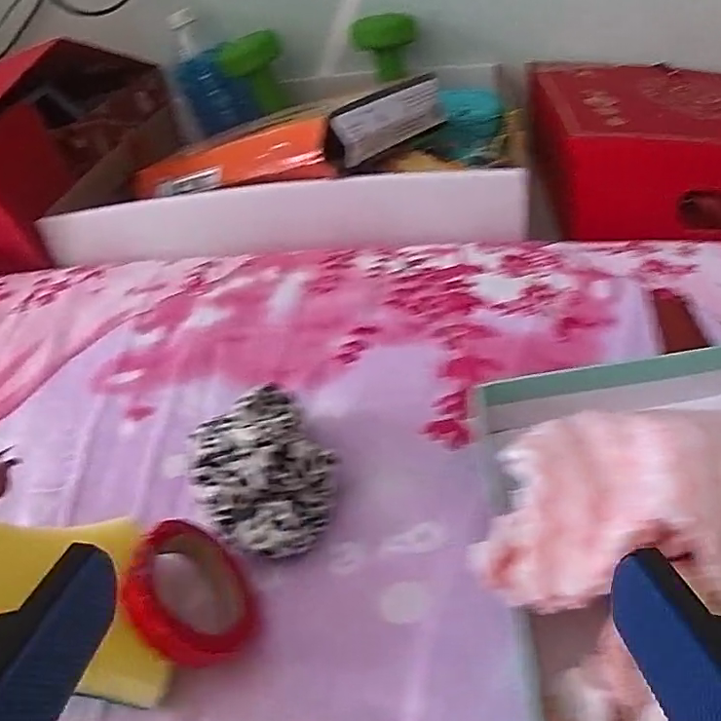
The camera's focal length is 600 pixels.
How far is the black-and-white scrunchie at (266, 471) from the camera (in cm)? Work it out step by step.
True size ≈ 6.7 cm
Edge pixels: (221, 414), (313, 547)
Size in pixels = √((313 − 221)² + (547 − 414)²) = 162 px
Distance from the camera = focal length × true size / size in pixels = 600 × 6.7 / 162 = 24.8 cm
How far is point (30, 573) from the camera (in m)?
0.180
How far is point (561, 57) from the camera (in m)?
0.589
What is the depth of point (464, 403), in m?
0.287
